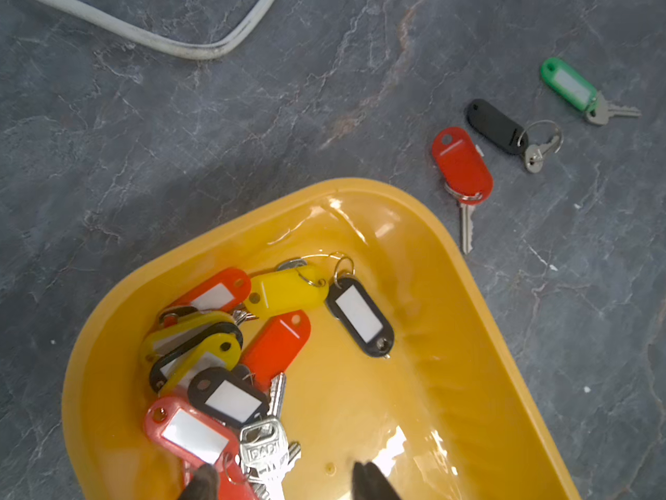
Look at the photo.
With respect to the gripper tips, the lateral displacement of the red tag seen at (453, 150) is 4in right.
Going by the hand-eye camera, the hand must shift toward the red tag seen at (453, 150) up.
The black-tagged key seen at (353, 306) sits 4in from the gripper's fingertips.
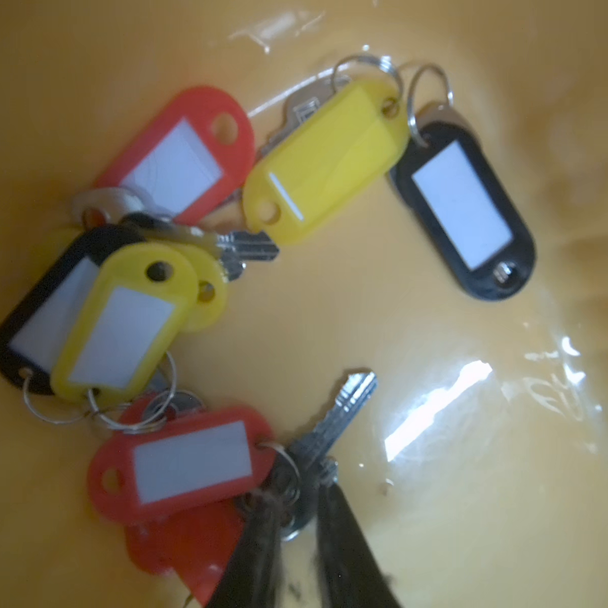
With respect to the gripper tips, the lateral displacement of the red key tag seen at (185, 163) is 1in left.
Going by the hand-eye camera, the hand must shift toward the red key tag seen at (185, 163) up.
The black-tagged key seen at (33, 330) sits 3in from the gripper's fingertips.
